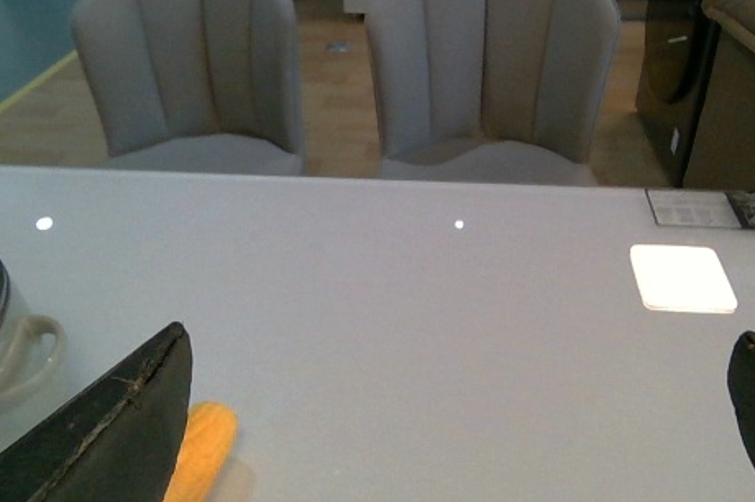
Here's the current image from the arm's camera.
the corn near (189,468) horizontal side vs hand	Left.
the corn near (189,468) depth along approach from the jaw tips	0.206 meters.
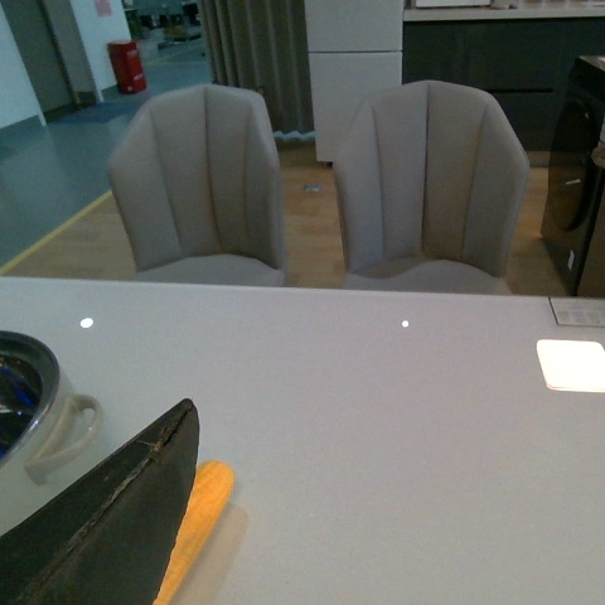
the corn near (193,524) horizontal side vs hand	Left.
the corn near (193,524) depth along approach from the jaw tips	0.192 meters.
